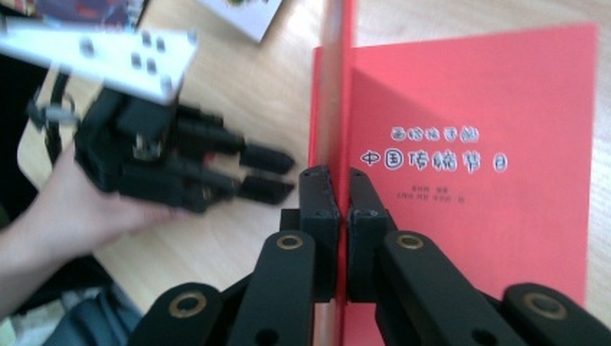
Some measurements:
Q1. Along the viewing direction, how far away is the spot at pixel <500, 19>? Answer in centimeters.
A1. About 20.8 cm.

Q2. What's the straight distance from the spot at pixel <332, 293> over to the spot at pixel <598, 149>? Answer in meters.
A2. About 0.204 m.

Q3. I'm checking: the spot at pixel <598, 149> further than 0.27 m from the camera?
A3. Nope.

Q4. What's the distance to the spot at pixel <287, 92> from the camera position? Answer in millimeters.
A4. About 267 mm.

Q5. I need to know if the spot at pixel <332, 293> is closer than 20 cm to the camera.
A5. Yep.

